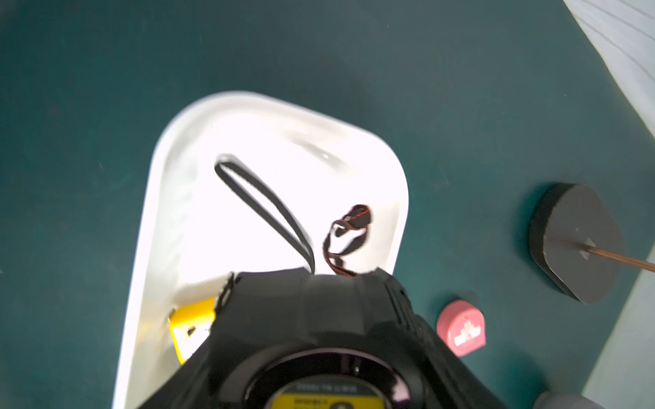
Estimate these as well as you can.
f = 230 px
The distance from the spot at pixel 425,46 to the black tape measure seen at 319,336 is 25.5 centimetres.
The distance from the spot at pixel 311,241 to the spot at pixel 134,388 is 15.1 centimetres.
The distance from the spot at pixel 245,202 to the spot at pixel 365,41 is 17.0 centimetres.
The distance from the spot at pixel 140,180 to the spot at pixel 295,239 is 12.7 centimetres.
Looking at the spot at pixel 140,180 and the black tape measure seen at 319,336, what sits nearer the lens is the black tape measure seen at 319,336.
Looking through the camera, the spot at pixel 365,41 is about 20.4 centimetres away.
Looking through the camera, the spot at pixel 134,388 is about 14.9 centimetres away.
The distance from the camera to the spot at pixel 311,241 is 21.6 centimetres.
